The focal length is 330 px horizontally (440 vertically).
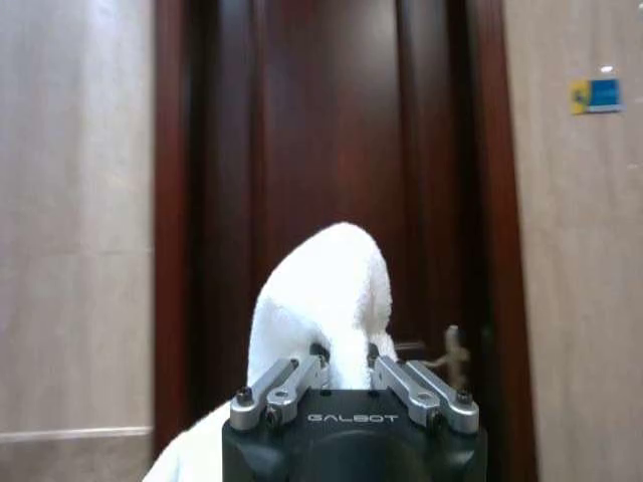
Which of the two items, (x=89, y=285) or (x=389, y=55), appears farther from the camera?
(x=389, y=55)

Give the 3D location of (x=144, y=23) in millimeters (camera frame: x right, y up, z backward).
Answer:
(-435, 395, -781)

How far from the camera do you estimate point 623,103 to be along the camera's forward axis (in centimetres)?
78.8

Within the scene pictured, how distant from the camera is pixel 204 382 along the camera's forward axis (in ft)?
2.588

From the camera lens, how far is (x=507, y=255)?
2.402ft

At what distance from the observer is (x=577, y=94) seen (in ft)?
2.587

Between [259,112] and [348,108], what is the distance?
9.24 inches

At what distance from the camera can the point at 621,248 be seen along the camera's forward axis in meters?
0.757

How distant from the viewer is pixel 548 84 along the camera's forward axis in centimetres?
79.0

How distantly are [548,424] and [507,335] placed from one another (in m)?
0.176

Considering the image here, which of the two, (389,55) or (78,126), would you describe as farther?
(389,55)

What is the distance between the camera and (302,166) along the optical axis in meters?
0.855

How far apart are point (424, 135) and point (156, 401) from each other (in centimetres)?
79.5

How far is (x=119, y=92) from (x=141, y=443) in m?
0.596

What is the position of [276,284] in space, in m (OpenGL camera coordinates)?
(-0.034, -0.022, -0.231)

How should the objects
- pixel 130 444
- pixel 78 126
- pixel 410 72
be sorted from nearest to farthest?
pixel 130 444
pixel 78 126
pixel 410 72

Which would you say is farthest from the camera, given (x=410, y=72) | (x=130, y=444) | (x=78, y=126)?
(x=410, y=72)

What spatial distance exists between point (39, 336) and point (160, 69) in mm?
514

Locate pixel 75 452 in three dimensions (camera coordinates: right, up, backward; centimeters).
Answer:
(-51.9, -32.9, -67.5)

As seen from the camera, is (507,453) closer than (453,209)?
Yes

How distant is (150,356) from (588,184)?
105.1cm

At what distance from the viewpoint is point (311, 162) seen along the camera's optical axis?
2.810 ft

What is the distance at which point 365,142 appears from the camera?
34.01 inches
